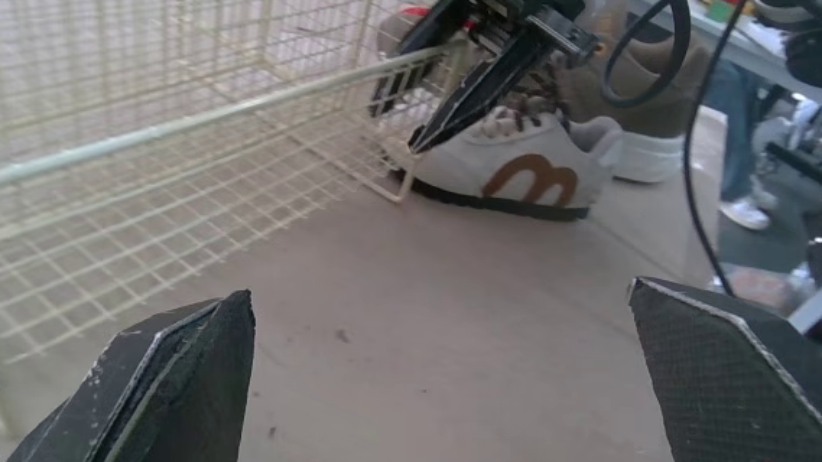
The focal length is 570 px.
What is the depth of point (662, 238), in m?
0.416
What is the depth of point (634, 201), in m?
0.448
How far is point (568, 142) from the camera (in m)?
0.359
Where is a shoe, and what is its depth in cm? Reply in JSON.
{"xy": [535, 165], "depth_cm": 36.2}
